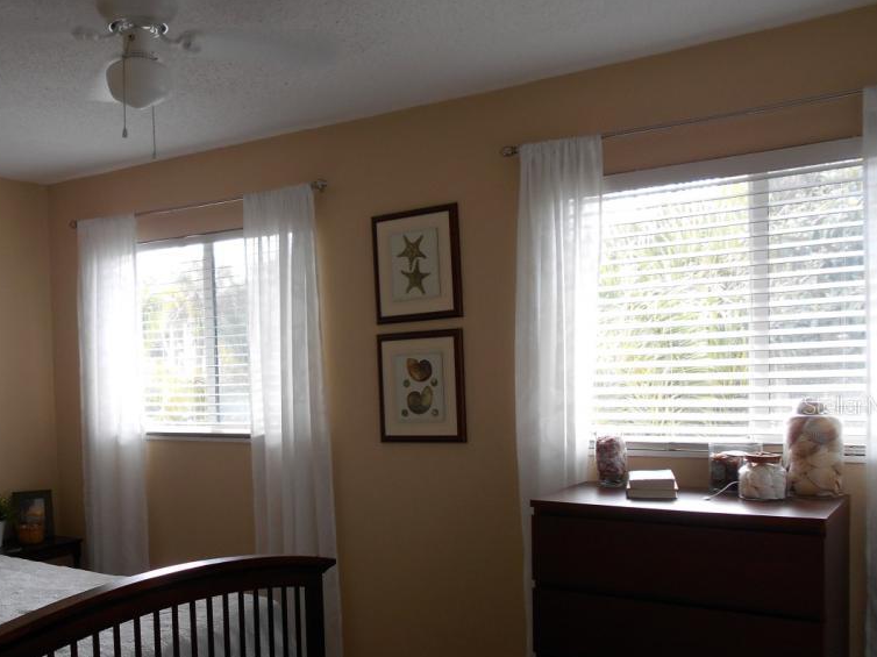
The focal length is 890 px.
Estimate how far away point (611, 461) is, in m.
3.00
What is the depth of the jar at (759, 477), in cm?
272.1
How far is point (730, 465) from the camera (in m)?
2.71
